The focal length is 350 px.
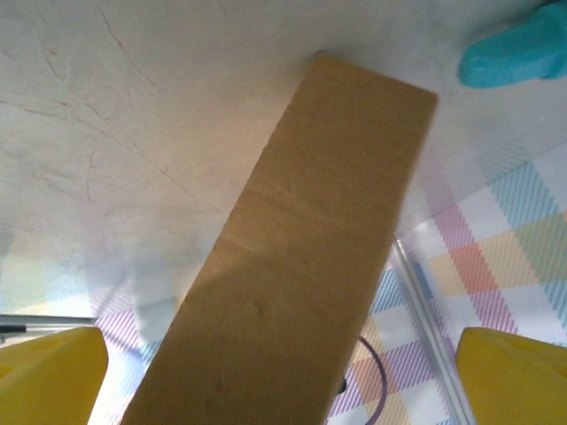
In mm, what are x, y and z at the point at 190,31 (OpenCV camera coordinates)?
(-28, -59, 112)

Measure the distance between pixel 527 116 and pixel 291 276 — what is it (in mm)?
299

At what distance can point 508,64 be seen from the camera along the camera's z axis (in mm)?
150

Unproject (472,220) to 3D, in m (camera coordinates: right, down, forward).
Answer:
(0.345, 0.013, 0.614)

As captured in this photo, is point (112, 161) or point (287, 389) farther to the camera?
point (112, 161)

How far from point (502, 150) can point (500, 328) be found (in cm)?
39.1

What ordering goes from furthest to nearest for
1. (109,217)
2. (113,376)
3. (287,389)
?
(113,376), (109,217), (287,389)

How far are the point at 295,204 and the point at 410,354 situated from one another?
840mm

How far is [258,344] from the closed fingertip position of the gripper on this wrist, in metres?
0.009

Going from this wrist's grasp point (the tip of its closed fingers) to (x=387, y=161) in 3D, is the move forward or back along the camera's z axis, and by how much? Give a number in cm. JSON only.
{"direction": "forward", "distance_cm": 2.3}

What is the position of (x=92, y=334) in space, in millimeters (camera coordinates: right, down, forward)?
(-48, 31, 88)

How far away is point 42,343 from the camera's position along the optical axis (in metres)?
0.08

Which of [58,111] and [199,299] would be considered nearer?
[199,299]

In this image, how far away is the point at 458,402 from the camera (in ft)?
2.52

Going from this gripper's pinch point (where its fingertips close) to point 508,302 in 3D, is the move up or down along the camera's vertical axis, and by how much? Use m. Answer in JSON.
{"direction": "down", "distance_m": 0.115}

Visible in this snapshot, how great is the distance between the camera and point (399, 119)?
0.12 metres

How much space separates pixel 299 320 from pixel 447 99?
0.607 ft

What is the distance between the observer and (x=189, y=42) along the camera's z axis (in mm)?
116

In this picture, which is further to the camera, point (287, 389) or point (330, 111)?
point (330, 111)

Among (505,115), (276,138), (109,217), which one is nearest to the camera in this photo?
(276,138)

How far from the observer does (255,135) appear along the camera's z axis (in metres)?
0.19

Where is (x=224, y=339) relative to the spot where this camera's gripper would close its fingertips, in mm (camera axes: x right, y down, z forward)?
(-16, 1, 6)

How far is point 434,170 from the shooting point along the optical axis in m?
0.37

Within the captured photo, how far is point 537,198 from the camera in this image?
479 millimetres

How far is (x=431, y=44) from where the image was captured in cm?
15.8

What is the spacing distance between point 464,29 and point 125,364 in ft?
2.72

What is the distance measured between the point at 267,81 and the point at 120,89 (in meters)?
0.06
